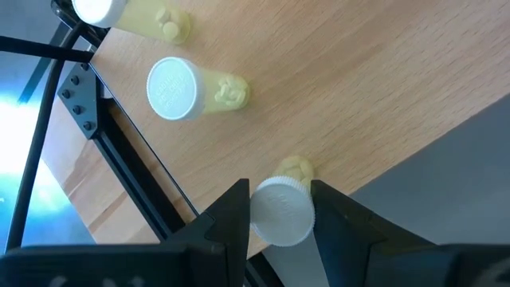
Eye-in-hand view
Input: Working rightmost-first in the camera view, which should be grasped before the other, the white cap @ column 282, row 210 or the yellowish bottle @ column 192, row 91?
(A) the yellowish bottle
(B) the white cap
Output: (B)
Input: Setting something down next to the white cap @ column 282, row 210 but not between the yellowish bottle @ column 192, row 91 and the white cap @ column 282, row 210, which side of the white cap @ column 282, row 210 should it go, left or right?
(A) left
(B) right
Output: (B)
